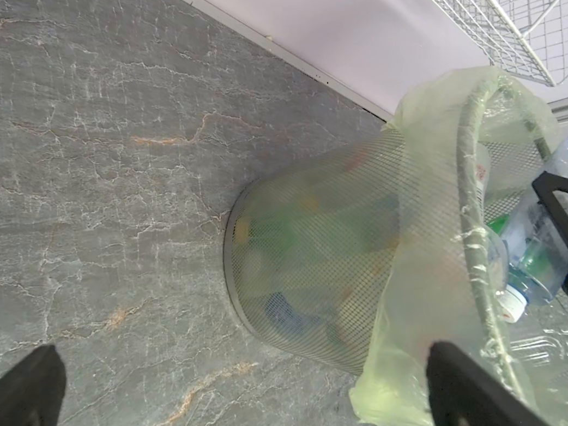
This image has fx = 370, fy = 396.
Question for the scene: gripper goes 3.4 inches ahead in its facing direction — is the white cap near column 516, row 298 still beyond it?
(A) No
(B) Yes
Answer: (B) Yes
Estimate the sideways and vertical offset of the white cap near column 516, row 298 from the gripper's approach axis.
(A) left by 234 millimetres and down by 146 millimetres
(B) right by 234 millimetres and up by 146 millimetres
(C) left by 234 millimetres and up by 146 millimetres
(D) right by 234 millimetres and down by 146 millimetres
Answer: (D) right by 234 millimetres and down by 146 millimetres
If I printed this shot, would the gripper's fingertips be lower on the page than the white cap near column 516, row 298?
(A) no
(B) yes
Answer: (B) yes
